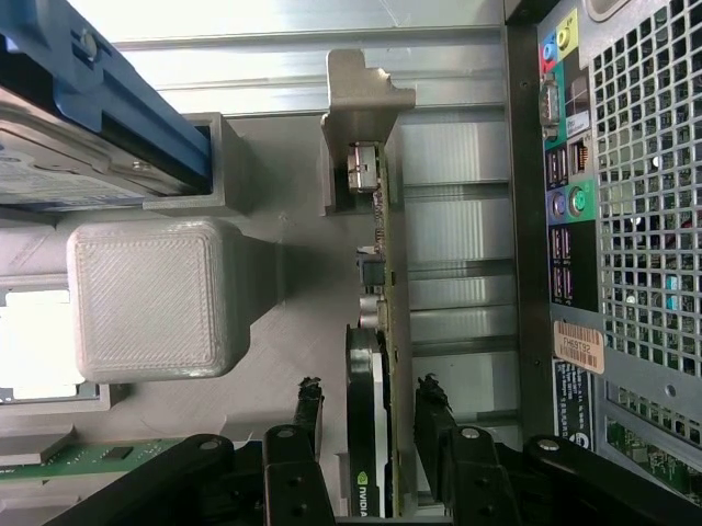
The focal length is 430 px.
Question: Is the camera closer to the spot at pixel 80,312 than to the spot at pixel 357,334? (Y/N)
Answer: Y

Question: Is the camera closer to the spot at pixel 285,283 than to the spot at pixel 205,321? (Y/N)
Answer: N

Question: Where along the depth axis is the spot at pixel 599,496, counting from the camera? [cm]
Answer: 8.1

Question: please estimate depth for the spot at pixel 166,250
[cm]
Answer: 7.2

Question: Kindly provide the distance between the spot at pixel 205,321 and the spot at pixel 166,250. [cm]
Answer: 1.4

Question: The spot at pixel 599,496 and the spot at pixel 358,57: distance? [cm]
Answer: 10.0

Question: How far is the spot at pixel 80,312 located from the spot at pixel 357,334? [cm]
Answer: 9.5

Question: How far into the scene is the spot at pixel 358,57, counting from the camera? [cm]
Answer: 9.2

